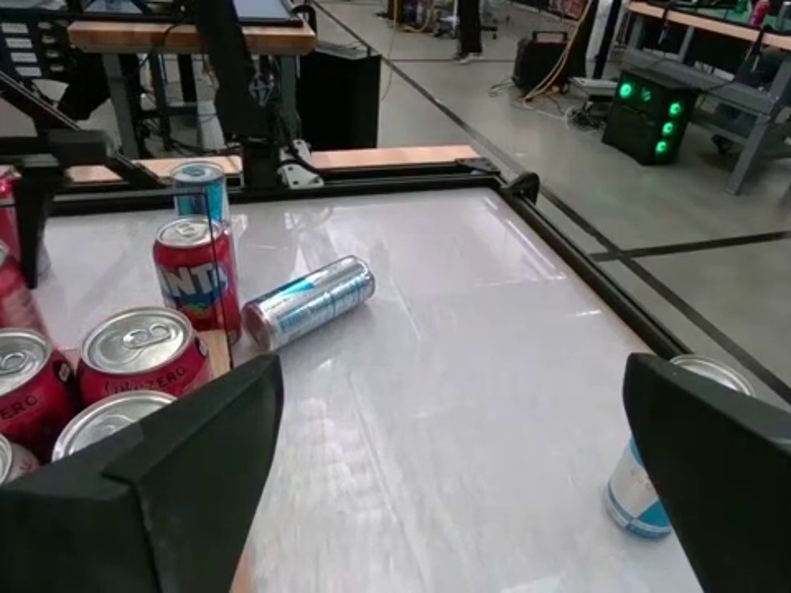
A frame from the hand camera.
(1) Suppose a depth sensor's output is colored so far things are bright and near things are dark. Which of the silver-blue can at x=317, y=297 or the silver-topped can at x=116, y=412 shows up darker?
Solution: The silver-topped can.
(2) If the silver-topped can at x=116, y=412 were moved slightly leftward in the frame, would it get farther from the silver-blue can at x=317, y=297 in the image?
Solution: Yes.
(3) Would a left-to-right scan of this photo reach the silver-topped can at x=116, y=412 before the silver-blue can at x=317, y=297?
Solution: Yes.
